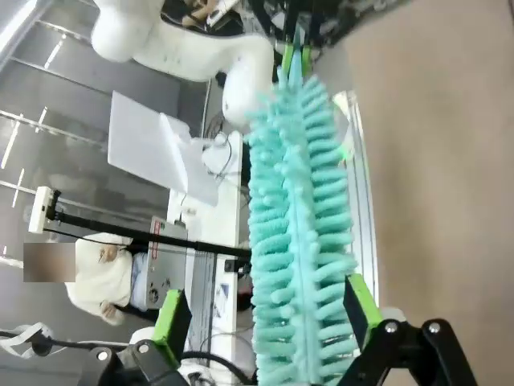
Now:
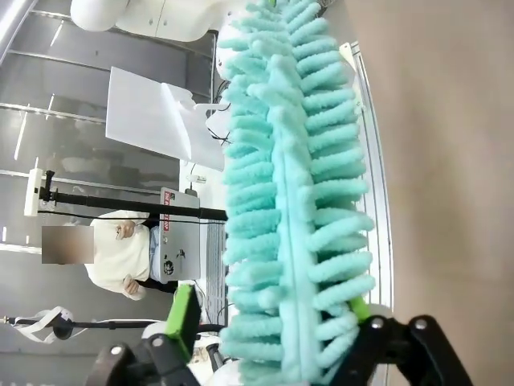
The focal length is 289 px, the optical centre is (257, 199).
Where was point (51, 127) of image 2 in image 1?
[41, 141]
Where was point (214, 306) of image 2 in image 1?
[198, 336]
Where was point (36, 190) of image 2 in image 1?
[43, 208]
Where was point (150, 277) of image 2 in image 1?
[130, 303]
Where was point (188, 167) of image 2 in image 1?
[178, 198]
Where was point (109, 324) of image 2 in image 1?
[89, 345]
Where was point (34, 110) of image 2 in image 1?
[29, 122]
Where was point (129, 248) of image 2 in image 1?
[111, 271]
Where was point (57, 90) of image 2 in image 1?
[51, 104]
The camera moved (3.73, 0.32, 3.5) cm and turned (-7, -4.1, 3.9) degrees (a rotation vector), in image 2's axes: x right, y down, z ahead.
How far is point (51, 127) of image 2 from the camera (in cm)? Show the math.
Match in image 1: (41, 141)
Lens distortion: too large to triangulate
Estimated depth ≈ 213.4 cm
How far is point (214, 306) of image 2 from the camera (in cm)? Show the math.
Match in image 1: (198, 336)
Lens distortion: too large to triangulate
Estimated depth ≈ 100.1 cm
